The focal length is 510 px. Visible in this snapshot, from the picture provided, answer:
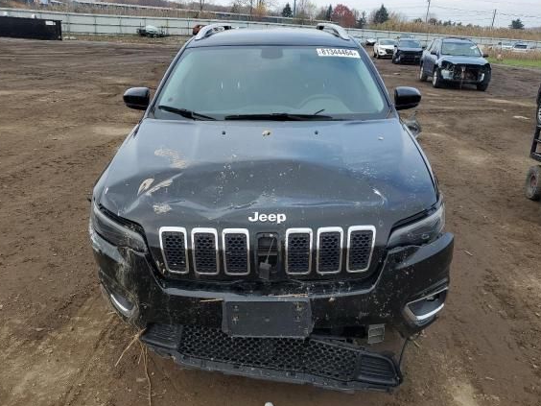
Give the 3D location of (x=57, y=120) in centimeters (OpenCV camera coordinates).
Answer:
(-427, -165, 1022)

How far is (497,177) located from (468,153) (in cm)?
157

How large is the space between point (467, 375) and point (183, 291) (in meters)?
1.81

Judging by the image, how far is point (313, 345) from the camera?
257 cm

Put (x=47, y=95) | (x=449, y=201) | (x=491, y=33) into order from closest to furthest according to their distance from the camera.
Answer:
(x=449, y=201), (x=47, y=95), (x=491, y=33)

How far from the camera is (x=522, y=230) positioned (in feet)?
17.6

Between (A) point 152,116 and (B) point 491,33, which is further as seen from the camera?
(B) point 491,33

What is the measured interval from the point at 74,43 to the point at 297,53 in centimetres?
3485

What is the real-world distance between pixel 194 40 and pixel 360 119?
1866mm

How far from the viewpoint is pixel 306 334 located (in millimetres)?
2402

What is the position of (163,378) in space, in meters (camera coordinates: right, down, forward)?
(-0.62, 1.02, 2.96)

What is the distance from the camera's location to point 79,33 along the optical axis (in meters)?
46.8

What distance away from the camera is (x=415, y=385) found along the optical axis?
115 inches

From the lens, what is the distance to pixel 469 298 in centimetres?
393

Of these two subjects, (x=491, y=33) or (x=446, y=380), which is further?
(x=491, y=33)

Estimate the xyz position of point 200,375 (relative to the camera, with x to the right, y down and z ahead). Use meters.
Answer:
(-0.41, 1.02, 3.01)

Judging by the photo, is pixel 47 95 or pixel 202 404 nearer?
pixel 202 404

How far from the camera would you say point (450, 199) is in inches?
245

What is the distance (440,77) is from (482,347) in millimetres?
16419

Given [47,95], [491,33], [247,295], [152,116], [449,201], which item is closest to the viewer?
[247,295]

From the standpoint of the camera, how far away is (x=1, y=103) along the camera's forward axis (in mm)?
11835

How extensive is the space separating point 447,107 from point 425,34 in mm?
53463

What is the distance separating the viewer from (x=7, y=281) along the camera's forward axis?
3998mm
